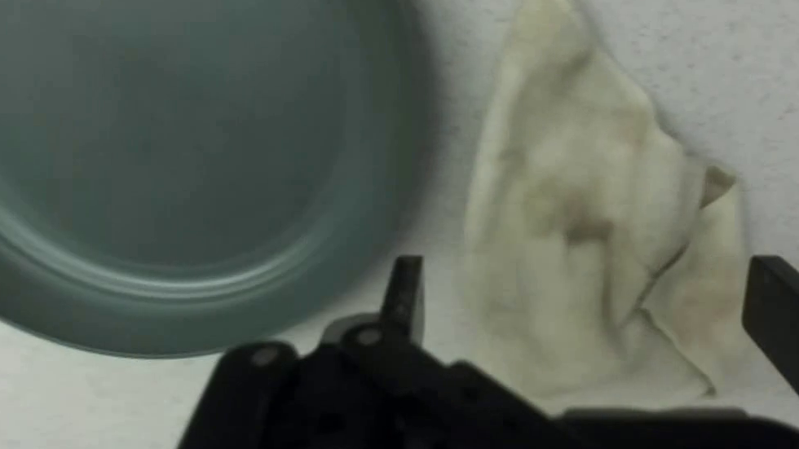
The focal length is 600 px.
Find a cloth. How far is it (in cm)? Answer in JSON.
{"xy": [569, 148], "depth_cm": 28.7}
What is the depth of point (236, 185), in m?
0.293
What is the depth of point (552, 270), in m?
0.282
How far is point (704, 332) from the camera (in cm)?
31.3
